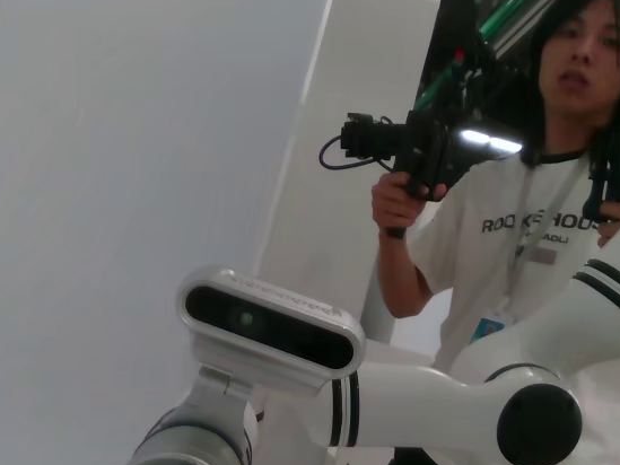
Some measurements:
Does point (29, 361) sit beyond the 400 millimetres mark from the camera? Yes.
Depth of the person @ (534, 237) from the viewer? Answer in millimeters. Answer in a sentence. Along the camera's viewing axis, the person @ (534, 237) is 1046 millimetres out.
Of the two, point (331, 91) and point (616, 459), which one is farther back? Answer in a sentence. Of point (331, 91) and point (616, 459), the one sitting further away is point (331, 91).
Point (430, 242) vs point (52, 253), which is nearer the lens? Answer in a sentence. Checking point (430, 242) against point (52, 253), the one with less depth is point (52, 253).
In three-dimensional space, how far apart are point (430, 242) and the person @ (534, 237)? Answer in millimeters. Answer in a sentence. Going straight from point (430, 242) to the person @ (534, 237) covers 195 millimetres.
